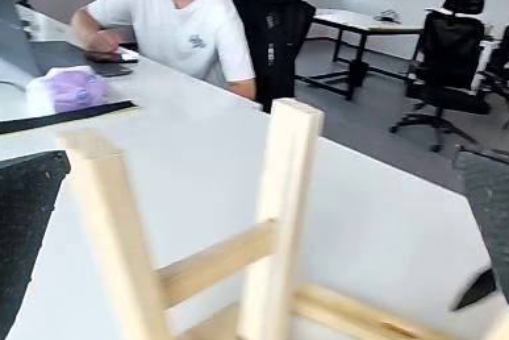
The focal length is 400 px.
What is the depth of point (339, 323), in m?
0.400
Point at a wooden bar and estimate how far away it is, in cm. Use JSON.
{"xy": [197, 272], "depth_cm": 26.6}
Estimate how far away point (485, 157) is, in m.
0.083
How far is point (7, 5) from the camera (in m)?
0.800
